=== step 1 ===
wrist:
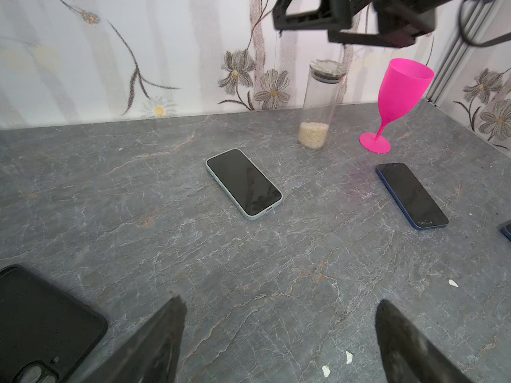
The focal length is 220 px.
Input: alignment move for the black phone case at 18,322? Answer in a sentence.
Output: Shift it 26.8 centimeters left and 13.7 centimeters down.
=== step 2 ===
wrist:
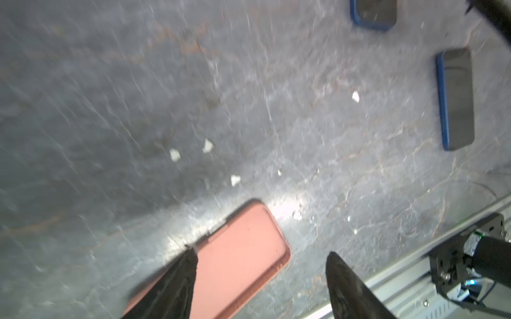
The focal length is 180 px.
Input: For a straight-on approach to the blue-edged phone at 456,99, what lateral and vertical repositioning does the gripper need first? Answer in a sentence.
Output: Move 31.2 centimeters right and 3.9 centimeters up.
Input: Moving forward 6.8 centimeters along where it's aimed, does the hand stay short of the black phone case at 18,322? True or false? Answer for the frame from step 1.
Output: true
